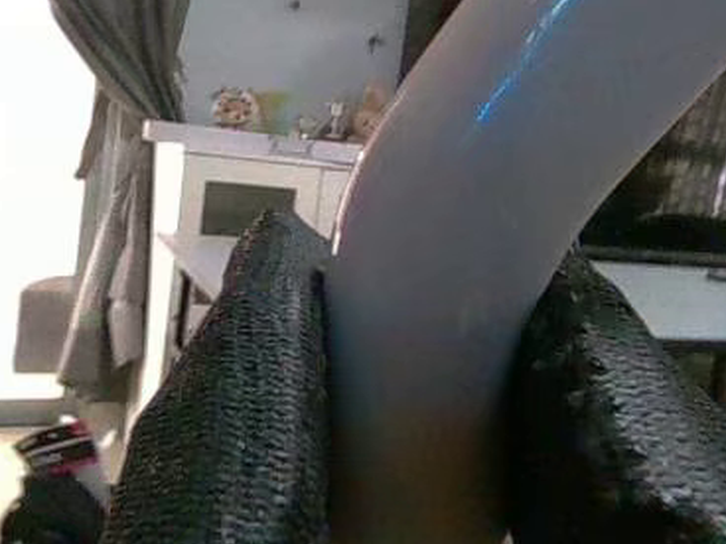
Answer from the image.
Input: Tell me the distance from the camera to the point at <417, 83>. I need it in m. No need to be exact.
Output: 0.08 meters
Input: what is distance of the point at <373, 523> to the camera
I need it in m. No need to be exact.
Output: 0.08 meters
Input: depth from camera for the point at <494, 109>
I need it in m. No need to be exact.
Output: 0.07 meters
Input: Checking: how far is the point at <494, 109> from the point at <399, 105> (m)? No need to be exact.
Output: 0.01 meters
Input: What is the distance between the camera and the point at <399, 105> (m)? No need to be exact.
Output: 0.08 meters
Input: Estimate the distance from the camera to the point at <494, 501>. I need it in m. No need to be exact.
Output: 0.08 meters
